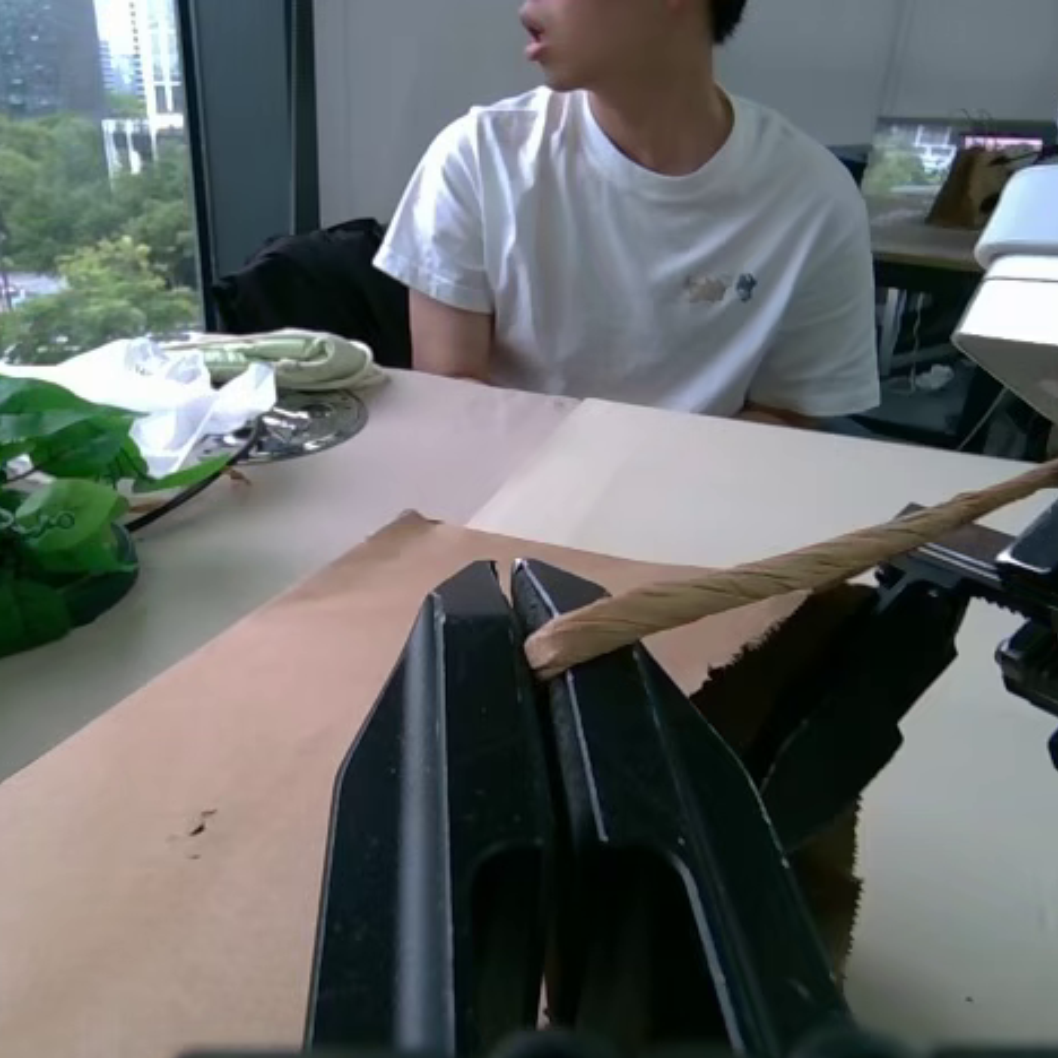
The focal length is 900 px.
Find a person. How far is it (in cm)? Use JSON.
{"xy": [640, 204], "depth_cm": 85.3}
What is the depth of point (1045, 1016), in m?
0.255
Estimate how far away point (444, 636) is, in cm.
7.5
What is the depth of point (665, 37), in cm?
80.5
